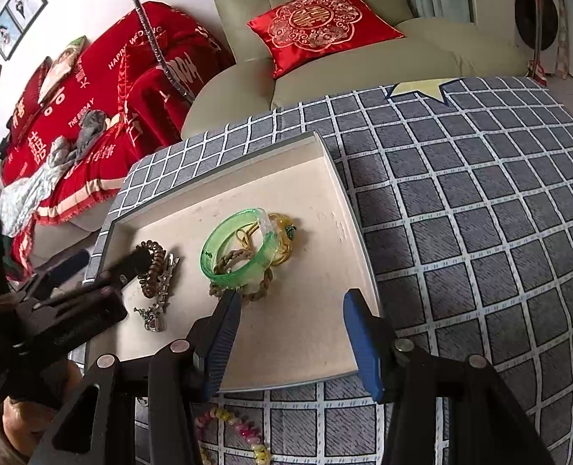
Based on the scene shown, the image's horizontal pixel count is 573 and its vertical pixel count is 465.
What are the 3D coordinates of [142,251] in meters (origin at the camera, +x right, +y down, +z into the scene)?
(-0.107, 0.015, 0.172)

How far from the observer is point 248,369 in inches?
6.85

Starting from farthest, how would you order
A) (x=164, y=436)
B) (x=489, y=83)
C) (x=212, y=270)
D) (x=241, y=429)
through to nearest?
(x=489, y=83) > (x=212, y=270) > (x=241, y=429) > (x=164, y=436)

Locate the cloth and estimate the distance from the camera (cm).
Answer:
(488, 217), 16.7 cm

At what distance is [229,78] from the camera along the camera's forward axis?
0.66 m

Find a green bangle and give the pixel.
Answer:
[240,246]

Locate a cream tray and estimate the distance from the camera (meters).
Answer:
(332, 238), 0.209 meters

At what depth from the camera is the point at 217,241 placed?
234 mm

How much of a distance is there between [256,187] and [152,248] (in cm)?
12.8

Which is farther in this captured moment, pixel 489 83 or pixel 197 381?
pixel 489 83

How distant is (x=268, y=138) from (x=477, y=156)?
0.24 m

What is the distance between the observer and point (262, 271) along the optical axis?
199 millimetres

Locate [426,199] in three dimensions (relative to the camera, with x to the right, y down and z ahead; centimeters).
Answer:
(11.8, -2.8, 19.7)

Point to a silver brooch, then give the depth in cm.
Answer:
[155, 314], 22.6 cm

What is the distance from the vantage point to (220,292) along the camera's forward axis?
0.658 feet

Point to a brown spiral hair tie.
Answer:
[154,268]

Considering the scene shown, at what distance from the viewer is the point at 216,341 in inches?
3.29

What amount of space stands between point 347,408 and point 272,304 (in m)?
0.10

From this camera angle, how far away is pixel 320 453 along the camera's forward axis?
0.413ft

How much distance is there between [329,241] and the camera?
208 mm

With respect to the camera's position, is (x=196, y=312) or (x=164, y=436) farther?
(x=196, y=312)

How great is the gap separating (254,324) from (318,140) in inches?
7.04
